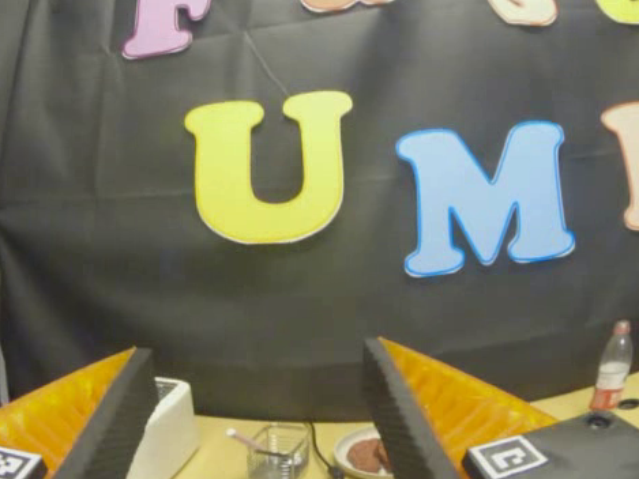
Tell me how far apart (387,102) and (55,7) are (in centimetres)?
101.9

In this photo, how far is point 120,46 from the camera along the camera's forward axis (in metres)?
0.895

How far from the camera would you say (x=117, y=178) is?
87.3 cm

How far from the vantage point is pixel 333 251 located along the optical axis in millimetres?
855

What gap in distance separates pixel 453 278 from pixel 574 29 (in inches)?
28.88

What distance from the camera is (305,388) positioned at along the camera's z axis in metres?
0.868

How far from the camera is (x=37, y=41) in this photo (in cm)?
89.6

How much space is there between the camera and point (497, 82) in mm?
832

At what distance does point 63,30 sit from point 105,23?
154 millimetres

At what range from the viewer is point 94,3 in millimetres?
911

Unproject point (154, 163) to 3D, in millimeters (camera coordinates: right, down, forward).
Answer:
(-352, -178, 870)

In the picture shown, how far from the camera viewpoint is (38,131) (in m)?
0.884

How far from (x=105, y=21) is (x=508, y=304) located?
1.239m

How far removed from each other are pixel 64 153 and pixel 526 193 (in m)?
1.045

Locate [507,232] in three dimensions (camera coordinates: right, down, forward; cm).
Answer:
(38.5, -0.2, 83.9)

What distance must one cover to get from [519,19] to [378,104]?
0.438 metres

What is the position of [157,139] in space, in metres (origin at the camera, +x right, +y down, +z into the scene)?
(-0.350, -0.241, 0.872)

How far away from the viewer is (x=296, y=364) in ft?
2.838
